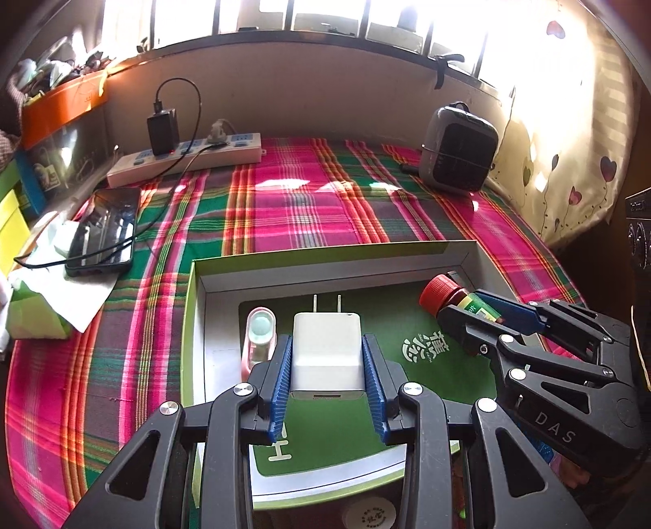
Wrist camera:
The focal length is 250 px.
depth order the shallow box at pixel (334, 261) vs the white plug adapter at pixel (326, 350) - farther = The shallow box
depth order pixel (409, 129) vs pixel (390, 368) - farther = Pixel (409, 129)
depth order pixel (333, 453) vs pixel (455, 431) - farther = Pixel (333, 453)
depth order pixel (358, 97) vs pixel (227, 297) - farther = Pixel (358, 97)
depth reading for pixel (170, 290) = 16.9 cm
